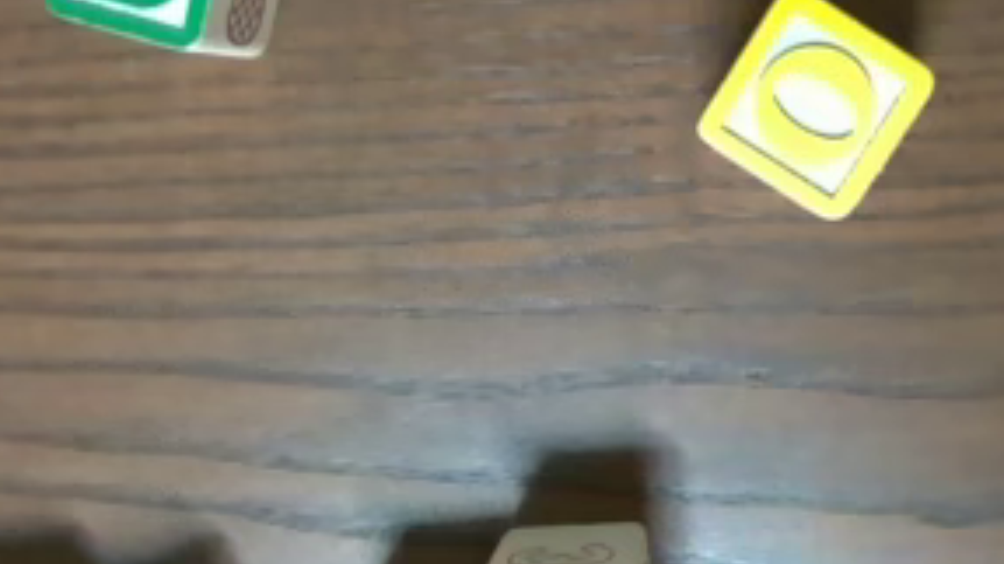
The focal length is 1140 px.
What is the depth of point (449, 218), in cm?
22.8
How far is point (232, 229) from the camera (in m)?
0.232
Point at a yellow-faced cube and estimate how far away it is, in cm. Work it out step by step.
Pixel: (823, 92)
Endpoints: (766, 183), (865, 30)
Apparent size = √((865 - 766)² + (183 - 30)²) = 182 px
True size ≈ 3.0 cm
Distance = focal length · true size / apparent size = 1140 · 3.0 / 182 = 18.8 cm
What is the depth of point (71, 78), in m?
0.231
